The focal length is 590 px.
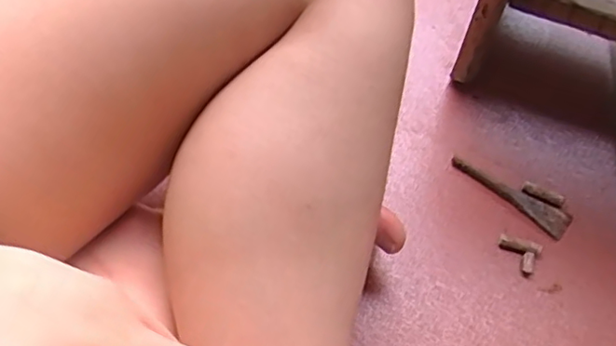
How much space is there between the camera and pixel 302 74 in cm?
30.1

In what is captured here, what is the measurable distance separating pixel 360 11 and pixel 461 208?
0.209m

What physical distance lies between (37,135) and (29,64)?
3.6 centimetres

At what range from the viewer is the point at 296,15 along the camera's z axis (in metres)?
0.309

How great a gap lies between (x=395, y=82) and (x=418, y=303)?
0.547ft

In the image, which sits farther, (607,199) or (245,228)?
(607,199)

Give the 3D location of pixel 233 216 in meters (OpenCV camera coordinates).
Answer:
(-0.036, 0.021, 0.286)

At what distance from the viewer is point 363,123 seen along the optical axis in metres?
0.307

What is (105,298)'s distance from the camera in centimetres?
18.7

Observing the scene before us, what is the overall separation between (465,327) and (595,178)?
0.193 metres

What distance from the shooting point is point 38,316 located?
0.172 m

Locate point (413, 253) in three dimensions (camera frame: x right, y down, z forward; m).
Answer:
(0.077, 0.059, 0.428)

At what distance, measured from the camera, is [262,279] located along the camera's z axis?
281 millimetres

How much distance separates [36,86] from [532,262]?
34.6 cm

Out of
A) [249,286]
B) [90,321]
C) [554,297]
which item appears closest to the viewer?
[90,321]

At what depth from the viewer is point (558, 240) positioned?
451 mm

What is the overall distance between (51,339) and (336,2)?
8.43 inches

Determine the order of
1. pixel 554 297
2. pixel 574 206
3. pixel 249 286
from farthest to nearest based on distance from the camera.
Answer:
pixel 574 206 > pixel 554 297 > pixel 249 286

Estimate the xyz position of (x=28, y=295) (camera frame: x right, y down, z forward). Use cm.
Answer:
(-8.3, 3.6, 17.5)

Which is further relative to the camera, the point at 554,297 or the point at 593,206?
the point at 593,206

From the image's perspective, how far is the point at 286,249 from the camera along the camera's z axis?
0.935 feet

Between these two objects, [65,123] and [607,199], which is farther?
[607,199]

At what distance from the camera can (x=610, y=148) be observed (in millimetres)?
516
